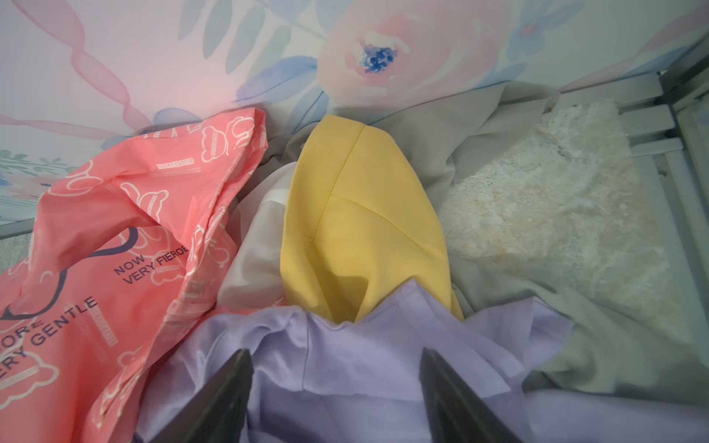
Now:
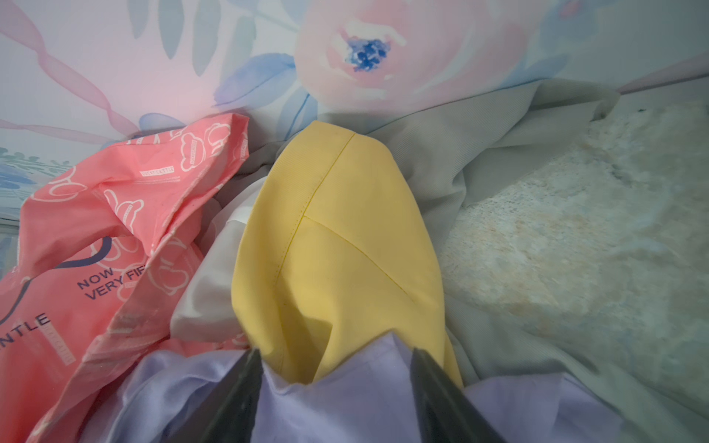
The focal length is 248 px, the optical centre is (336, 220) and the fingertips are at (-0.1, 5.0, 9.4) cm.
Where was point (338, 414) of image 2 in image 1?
[382, 338]
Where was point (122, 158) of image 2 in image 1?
[139, 152]
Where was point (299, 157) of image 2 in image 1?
[322, 145]
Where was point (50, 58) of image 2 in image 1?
[85, 55]
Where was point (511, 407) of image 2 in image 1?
[500, 325]
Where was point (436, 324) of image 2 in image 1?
[444, 270]
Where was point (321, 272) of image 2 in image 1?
[353, 238]
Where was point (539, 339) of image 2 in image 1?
[515, 277]
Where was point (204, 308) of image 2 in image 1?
[251, 277]
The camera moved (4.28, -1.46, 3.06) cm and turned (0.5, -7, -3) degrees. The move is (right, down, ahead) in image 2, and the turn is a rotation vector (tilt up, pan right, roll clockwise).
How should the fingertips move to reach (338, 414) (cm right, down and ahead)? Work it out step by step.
Same point in image 1: (382, 338)
Lens distortion: small
Corrected for the turn = (382, 338) rotated by (-0.5, 7, 3) degrees = (408, 347)
Parallax in x = 408 - 338 = 70 px
Pixels from centre = 408 - 336 = 72 px
Depth = (focal length * move right - pixels from centre * move ahead) / parallax = (248 * 4.28 - 72 * 3.06) / 70 = (1061.44 - 220.32) / 70 = 841.12 / 70 = 12.0 cm
Right of the camera: about 0.1 cm
Down from the camera: about 8.8 cm
Offset = (right, down, depth) - fingertips = (0.1, 8.8, 12.0) - (-0.1, 5.0, 9.4) = (0.2, 3.8, 2.6) cm
Between the fingers? no
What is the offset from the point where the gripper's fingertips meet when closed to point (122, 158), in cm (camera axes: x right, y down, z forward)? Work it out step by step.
Same point in image 1: (139, 152)
Lens distortion: small
Corrected for the turn = (139, 152) rotated by (-0.5, 7, 3) degrees = (188, 151)
Parallax in x = 188 - 122 = 66 px
Pixels from centre = 188 - 336 = -148 px
Depth = (focal length * move right - pixels from centre * move ahead) / parallax = (248 * 4.28 - (-148) * 3.06) / 66 = (1061.44 - (-452.88)) / 66 = 1514.32 / 66 = 22.9 cm
Right of the camera: about -19.7 cm
Down from the camera: about -5.4 cm
Offset = (right, down, depth) - fingertips = (-19.7, -5.4, 22.9) - (-0.1, 5.0, 9.4) = (-19.6, -10.4, 13.5) cm
Between the fingers? no
